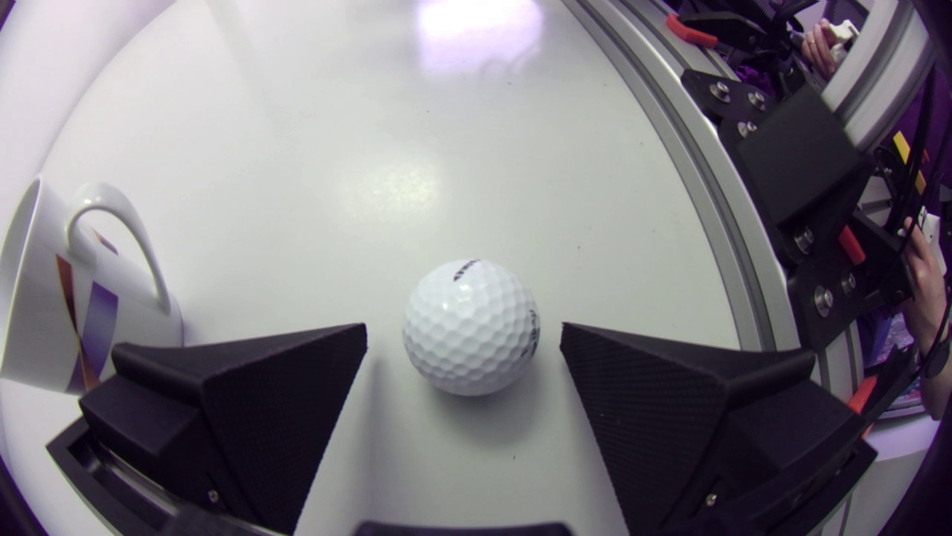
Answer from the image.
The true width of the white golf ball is 3.9 cm.
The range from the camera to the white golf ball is 8.7 cm.
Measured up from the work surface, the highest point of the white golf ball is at 3.9 cm.
